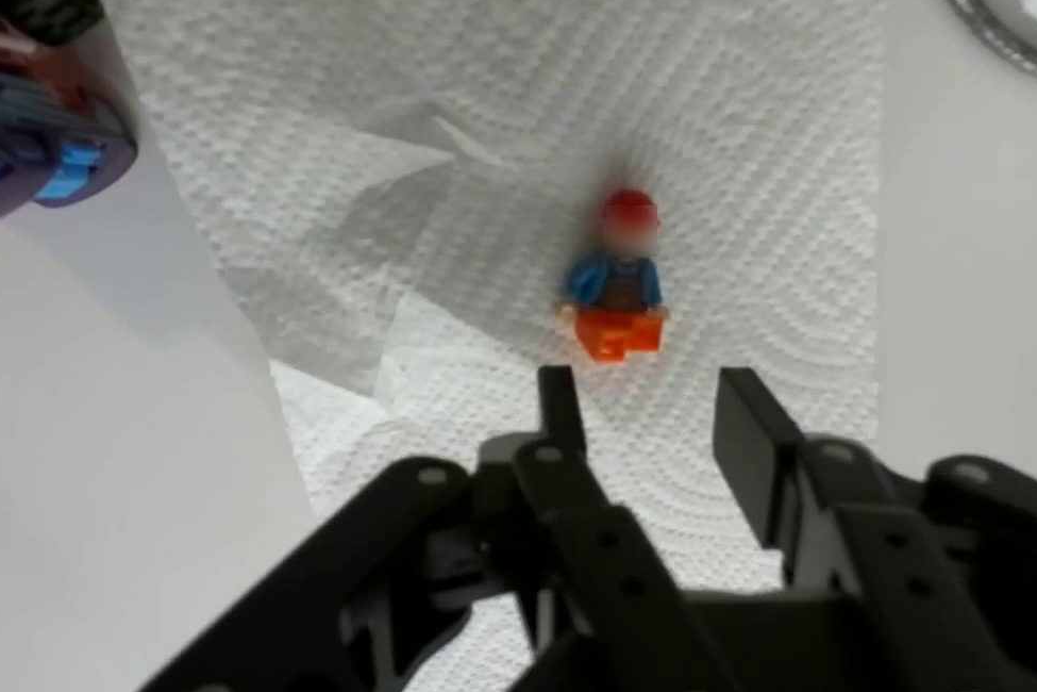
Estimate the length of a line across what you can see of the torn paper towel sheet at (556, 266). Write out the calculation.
Real span ≈ 15.4 cm
Endpoints: (218, 266), (872, 266)
Span in pixels = 872 - 218 = 654 px
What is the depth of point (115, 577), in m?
0.20
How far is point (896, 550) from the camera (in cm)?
9.5
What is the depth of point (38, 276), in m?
0.17
